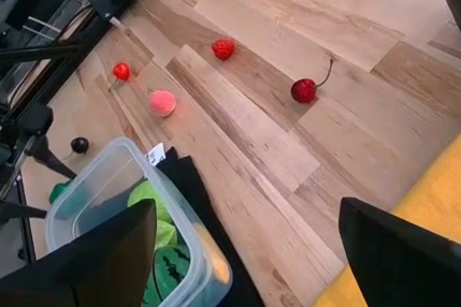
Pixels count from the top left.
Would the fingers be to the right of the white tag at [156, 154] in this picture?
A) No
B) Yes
B
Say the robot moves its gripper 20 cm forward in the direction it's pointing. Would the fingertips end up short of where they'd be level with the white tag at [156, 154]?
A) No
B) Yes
B
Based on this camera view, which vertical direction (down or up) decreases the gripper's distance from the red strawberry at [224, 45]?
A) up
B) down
A
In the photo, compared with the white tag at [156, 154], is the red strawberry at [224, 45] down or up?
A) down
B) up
B
